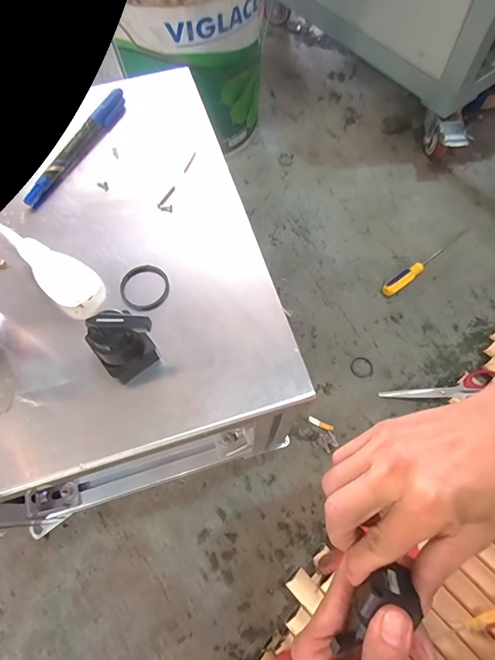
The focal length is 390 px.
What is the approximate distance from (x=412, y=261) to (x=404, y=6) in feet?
1.382

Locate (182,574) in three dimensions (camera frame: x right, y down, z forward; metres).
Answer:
(-0.086, 0.323, 0.512)

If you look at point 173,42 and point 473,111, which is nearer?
point 173,42

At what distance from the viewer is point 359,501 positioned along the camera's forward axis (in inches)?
8.68

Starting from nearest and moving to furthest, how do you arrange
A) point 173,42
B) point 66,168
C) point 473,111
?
point 66,168 < point 173,42 < point 473,111

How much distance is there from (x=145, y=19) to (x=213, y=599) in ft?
2.676

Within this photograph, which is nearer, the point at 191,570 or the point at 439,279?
the point at 191,570

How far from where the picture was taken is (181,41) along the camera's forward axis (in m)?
0.584

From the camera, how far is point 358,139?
0.829 metres

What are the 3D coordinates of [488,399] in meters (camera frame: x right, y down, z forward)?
(0.148, 0.043, 0.237)

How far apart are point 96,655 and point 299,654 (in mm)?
375

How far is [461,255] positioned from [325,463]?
0.461 meters

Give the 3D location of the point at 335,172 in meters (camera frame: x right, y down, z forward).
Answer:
(0.182, -0.327, 0.802)

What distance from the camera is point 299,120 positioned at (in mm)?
862

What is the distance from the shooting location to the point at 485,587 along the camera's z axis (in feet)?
1.521

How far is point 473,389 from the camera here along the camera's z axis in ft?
1.890

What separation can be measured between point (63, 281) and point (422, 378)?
54.9 centimetres

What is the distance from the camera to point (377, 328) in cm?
65.6

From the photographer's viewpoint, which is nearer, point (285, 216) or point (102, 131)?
point (102, 131)

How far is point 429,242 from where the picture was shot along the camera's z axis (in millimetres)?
726

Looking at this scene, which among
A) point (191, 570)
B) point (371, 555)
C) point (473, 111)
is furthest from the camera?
point (473, 111)

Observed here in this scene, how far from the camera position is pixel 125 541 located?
1.740ft

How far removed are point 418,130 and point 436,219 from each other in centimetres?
24.6
